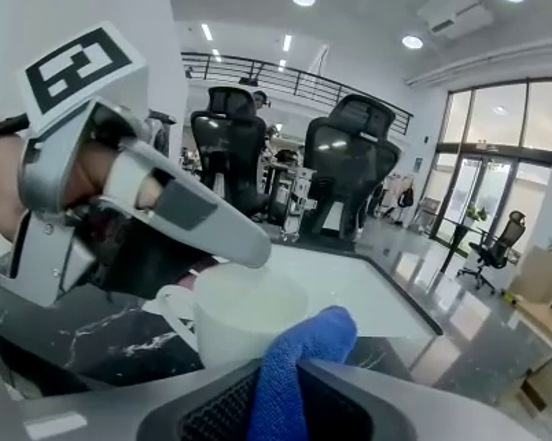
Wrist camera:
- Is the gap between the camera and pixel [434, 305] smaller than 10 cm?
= No
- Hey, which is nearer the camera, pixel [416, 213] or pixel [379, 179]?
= pixel [379, 179]
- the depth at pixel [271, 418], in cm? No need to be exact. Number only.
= 7
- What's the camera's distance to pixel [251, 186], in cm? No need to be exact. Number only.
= 137
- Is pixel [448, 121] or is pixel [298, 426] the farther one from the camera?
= pixel [448, 121]
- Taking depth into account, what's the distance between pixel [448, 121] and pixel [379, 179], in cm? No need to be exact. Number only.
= 576
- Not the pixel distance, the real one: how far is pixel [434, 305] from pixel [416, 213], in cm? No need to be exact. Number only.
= 597
